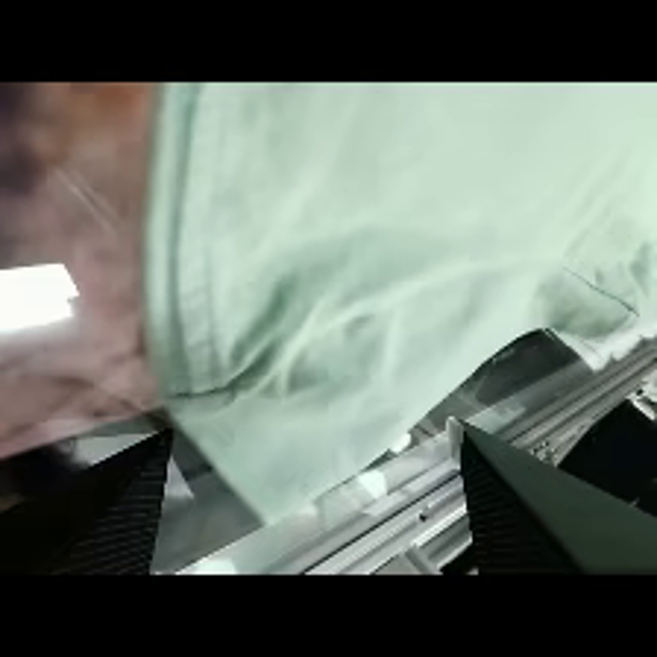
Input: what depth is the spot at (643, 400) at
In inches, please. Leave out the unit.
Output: 27.6
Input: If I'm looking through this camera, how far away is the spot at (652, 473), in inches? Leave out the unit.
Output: 26.6
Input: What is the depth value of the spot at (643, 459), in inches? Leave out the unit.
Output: 26.9
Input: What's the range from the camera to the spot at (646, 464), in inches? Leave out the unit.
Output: 26.8
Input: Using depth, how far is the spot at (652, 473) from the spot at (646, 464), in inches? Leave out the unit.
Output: 0.4
